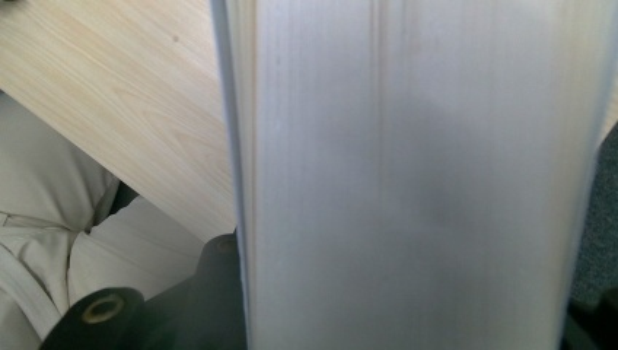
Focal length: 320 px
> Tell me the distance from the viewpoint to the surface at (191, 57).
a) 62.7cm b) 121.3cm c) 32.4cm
c)
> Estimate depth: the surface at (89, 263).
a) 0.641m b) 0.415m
b)
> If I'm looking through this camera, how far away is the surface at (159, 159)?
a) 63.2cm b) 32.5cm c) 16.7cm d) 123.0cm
b)
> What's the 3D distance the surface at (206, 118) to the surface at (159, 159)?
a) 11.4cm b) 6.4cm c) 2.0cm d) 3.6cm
b)
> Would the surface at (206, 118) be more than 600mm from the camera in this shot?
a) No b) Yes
a)
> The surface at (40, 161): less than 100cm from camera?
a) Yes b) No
a)
